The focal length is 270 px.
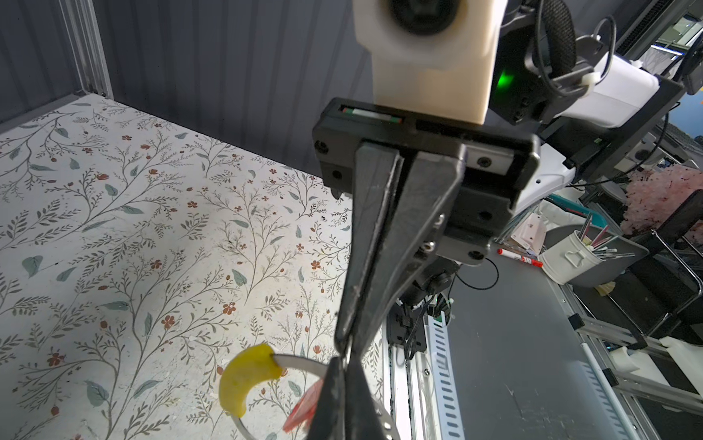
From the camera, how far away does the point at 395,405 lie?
394 millimetres

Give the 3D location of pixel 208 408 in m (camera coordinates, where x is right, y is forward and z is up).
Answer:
(-0.168, 0.311, -0.207)

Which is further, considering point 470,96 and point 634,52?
point 634,52

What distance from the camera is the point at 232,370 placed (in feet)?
0.421

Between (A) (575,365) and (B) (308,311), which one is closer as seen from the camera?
(B) (308,311)

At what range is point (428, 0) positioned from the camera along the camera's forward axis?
0.234 ft

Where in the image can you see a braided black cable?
(559,19)

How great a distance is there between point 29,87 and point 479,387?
975mm

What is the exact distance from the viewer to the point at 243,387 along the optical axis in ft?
0.426

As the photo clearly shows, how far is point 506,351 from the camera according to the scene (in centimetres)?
53.5

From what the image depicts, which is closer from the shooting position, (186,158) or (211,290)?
(211,290)

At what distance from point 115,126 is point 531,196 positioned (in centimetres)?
76.9

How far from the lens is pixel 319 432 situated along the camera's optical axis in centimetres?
6.3

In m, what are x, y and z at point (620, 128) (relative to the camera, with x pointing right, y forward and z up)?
(0.323, 0.332, 0.103)

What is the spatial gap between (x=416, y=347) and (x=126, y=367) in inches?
15.83

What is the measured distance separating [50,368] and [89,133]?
0.419 m

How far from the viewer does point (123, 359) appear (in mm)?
309

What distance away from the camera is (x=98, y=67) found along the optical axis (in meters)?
0.591
